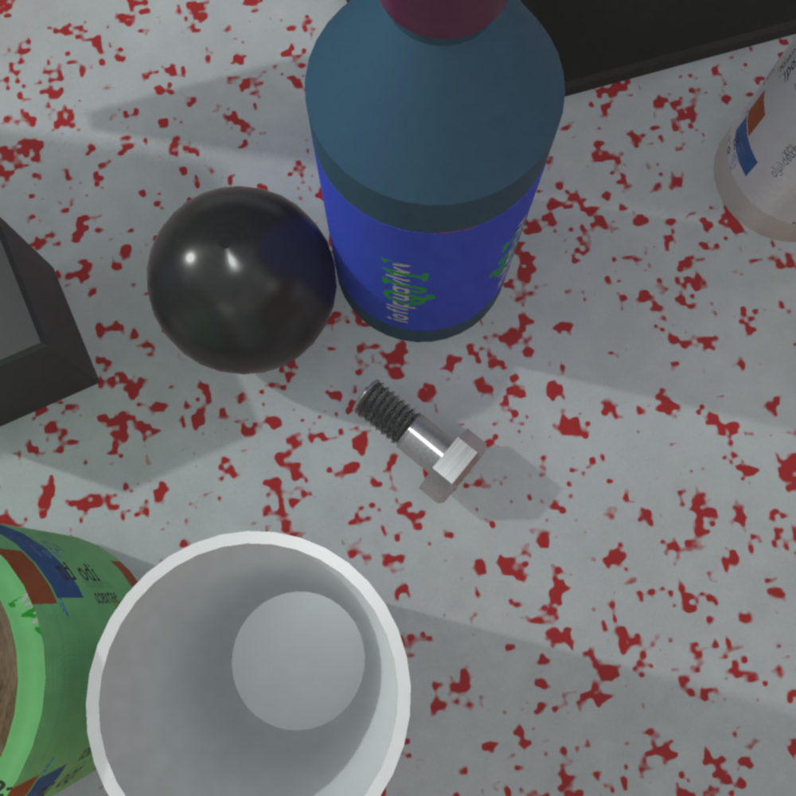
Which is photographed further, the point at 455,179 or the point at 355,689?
the point at 355,689

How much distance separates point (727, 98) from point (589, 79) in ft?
0.201

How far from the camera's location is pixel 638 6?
35.3cm

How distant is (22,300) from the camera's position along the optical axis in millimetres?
277

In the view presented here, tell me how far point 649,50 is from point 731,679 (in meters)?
0.252

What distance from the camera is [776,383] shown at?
0.326m

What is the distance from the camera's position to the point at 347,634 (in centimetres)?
30.0

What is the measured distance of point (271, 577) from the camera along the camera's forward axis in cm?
26.3

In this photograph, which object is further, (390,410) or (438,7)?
(390,410)

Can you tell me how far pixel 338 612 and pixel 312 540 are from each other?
0.093 ft

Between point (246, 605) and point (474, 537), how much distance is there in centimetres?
8.7

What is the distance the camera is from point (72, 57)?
358 mm

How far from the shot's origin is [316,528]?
1.026 ft

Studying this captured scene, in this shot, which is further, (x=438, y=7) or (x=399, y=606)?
(x=399, y=606)

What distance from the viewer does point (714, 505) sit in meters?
0.315

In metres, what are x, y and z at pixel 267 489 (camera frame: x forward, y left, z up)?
(0.316, 0.049, -0.035)

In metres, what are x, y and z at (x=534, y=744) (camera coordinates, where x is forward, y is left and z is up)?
(0.296, -0.048, -0.123)

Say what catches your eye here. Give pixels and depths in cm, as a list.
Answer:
- ball (241, 279): 26.7 cm
